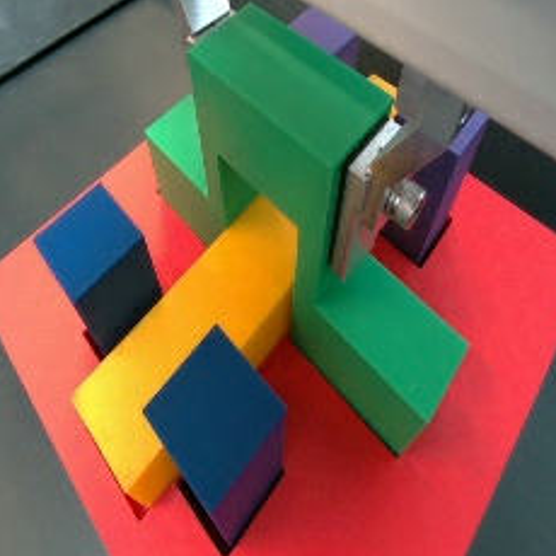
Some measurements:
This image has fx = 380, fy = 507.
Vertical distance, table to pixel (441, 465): 5.5 centimetres
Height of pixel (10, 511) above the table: 0.0 centimetres
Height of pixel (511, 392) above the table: 5.5 centimetres
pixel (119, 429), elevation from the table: 8.3 centimetres
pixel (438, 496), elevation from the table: 5.5 centimetres
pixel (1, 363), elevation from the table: 0.0 centimetres
